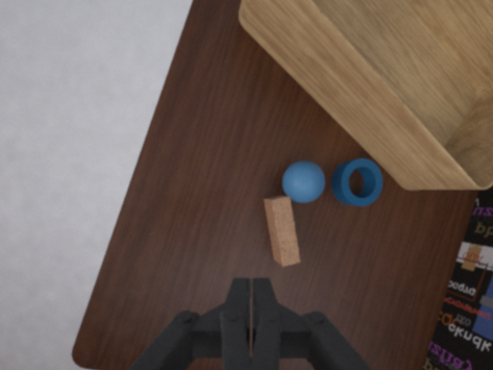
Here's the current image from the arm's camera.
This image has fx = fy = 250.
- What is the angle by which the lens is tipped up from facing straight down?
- About 12 degrees.
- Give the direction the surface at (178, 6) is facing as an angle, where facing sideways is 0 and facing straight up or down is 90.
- About 90 degrees.
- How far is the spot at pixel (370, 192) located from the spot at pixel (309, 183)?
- About 8.5 cm.
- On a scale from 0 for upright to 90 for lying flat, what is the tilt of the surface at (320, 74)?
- About 0 degrees.
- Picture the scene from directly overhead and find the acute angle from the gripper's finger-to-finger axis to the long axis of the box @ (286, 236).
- About 79 degrees.
